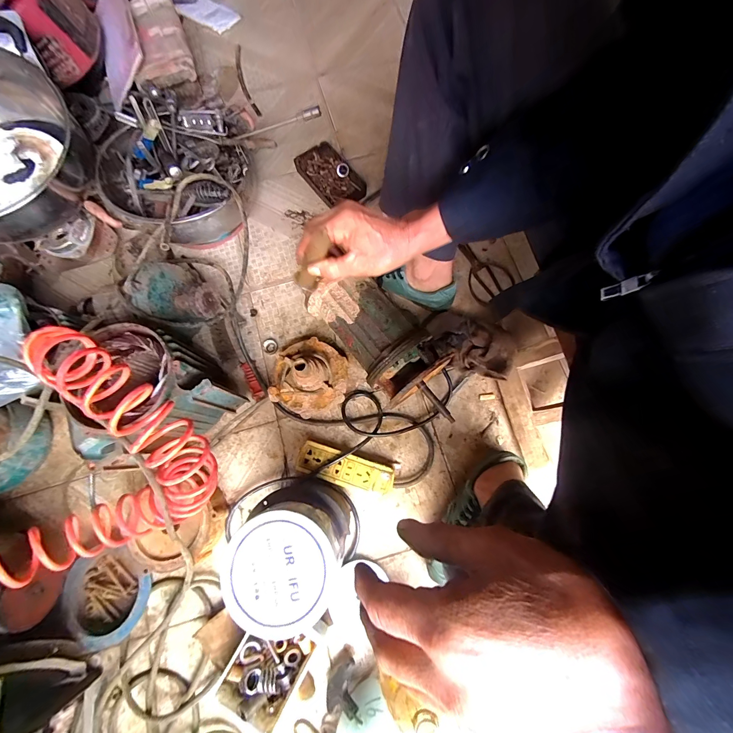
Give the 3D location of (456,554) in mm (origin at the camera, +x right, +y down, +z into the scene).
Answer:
(52, 109, 190)

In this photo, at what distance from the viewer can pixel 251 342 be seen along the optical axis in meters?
0.724

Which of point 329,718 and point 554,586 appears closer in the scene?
point 554,586

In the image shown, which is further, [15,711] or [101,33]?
[101,33]

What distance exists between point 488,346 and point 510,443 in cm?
20.0

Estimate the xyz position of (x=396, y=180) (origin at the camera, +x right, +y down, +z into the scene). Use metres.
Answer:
(0.051, -0.311, 0.548)

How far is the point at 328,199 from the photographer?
788mm

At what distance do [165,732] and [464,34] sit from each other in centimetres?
105.4

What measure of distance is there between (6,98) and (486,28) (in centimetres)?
93.3

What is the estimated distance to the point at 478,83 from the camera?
35.3 centimetres

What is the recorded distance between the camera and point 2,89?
0.650m

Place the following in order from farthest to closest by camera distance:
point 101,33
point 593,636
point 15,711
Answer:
1. point 101,33
2. point 15,711
3. point 593,636

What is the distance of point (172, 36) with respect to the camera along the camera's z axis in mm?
854

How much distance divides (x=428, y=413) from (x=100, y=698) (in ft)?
2.452

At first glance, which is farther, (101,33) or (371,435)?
(101,33)

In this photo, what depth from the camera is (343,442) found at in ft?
2.177

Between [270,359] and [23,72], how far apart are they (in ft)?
2.235

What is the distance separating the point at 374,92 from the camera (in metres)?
0.930

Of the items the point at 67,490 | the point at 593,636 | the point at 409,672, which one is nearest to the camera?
the point at 593,636

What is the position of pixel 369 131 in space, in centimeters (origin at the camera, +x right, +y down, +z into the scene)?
(0.9, -62.8, 87.7)

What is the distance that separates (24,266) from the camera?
29.71 inches

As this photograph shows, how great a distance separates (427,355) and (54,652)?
74.9cm

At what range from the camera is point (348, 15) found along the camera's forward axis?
1055mm
